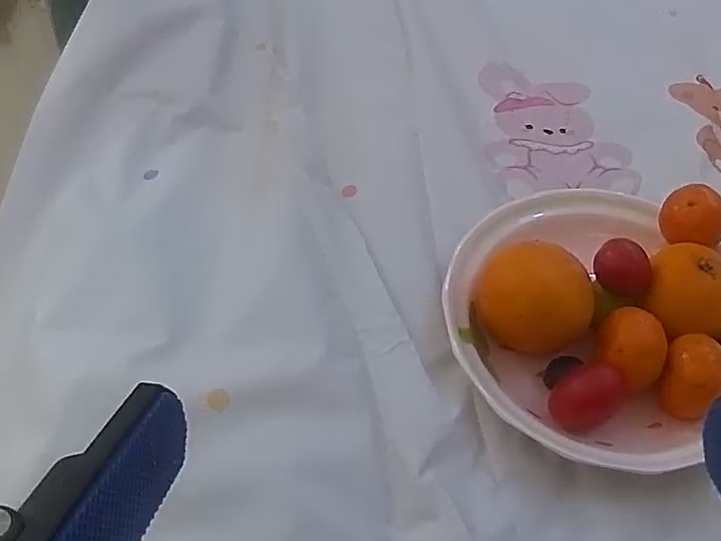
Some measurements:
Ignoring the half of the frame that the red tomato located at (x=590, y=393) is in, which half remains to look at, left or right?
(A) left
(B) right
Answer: A
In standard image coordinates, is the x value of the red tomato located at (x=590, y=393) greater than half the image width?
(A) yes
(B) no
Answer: A
